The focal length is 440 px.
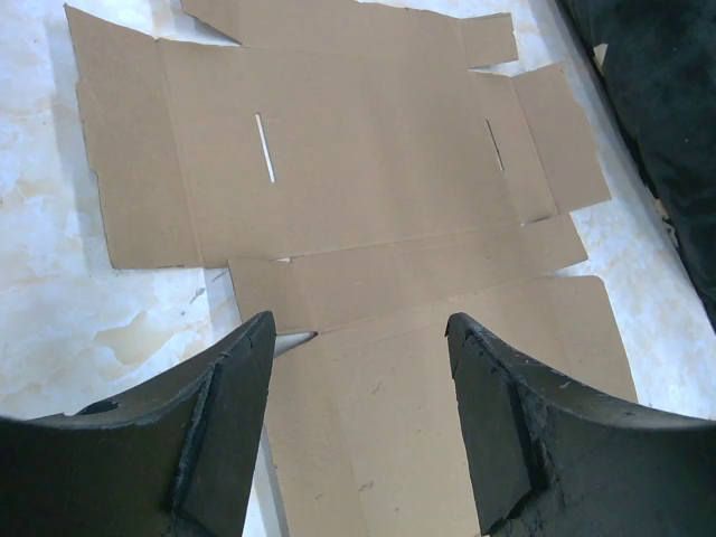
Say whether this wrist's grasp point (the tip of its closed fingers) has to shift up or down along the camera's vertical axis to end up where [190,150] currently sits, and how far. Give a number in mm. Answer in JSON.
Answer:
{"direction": "up", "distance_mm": 104}

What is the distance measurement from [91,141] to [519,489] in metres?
0.313

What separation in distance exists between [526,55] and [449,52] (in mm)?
137

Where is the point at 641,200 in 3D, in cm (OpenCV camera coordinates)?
(37.2, -9.2, 58.0)

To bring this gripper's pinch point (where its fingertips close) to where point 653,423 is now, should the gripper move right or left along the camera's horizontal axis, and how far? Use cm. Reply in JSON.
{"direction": "right", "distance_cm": 4.0}

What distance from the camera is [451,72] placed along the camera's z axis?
1.537ft

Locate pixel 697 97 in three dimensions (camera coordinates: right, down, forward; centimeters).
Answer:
(36.6, -18.8, 47.4)

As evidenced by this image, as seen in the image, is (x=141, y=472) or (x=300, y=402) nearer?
(x=141, y=472)

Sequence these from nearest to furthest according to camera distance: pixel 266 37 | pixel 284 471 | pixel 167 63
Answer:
1. pixel 284 471
2. pixel 167 63
3. pixel 266 37

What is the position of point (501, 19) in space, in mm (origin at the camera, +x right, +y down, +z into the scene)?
(172, -310, 538)

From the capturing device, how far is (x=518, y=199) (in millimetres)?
464

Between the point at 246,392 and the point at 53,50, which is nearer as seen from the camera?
the point at 246,392

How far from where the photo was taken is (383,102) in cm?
41.0

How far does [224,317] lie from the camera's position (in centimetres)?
29.2

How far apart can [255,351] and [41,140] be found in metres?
0.246

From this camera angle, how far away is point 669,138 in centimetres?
51.6

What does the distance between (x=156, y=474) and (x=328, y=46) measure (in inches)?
15.97

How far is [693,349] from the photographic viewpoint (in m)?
0.544

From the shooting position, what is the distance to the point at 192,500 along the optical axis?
8.0cm

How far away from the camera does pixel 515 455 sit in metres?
0.086

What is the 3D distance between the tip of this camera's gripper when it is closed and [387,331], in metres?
0.199

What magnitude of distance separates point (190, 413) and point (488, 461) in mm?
70

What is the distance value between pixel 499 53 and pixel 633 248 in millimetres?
293

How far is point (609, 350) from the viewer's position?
1.436 feet

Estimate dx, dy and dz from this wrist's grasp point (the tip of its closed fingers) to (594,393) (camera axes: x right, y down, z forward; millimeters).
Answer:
(44, 5, -65)

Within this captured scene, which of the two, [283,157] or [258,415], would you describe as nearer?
[258,415]

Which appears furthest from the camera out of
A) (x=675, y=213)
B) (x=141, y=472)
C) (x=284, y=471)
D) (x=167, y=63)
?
(x=675, y=213)
